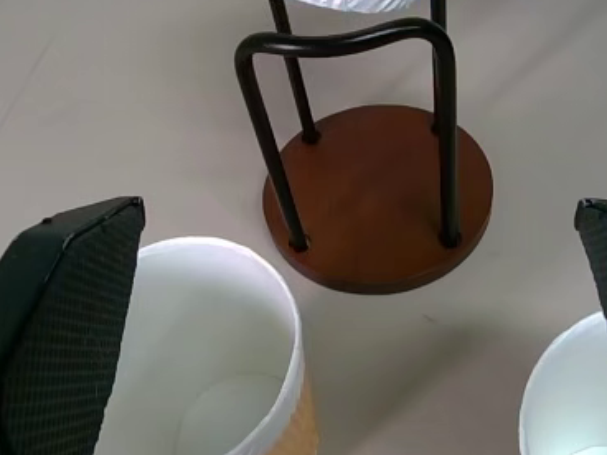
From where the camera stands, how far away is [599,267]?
3.99 inches

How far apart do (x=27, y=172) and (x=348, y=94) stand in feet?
0.60

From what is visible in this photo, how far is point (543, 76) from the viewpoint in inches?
12.70

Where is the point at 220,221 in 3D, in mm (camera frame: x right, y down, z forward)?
(-40, -3, 313)

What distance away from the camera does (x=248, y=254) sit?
0.625 feet

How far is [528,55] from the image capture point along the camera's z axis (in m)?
0.33

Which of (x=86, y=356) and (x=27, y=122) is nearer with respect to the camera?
(x=86, y=356)

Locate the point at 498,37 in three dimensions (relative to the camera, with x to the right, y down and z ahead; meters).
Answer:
(0.105, -0.103, 0.343)

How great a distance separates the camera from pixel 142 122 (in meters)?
0.36

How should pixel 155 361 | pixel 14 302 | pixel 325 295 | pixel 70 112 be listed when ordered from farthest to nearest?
pixel 70 112, pixel 325 295, pixel 155 361, pixel 14 302

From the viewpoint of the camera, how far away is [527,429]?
151mm

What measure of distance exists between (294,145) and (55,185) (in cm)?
13.2

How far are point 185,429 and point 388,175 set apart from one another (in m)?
0.14

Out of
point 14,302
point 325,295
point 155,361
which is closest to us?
point 14,302

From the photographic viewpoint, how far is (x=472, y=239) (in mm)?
271

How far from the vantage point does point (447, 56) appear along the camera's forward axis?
0.20 meters

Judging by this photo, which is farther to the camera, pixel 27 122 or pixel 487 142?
pixel 27 122

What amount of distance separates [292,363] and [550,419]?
2.90 inches

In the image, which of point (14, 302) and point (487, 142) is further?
point (487, 142)

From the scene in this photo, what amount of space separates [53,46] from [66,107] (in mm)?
70

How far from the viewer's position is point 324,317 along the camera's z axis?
27.7cm

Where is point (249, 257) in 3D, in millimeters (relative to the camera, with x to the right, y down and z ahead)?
(-16, 9, 191)

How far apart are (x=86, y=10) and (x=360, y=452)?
352mm
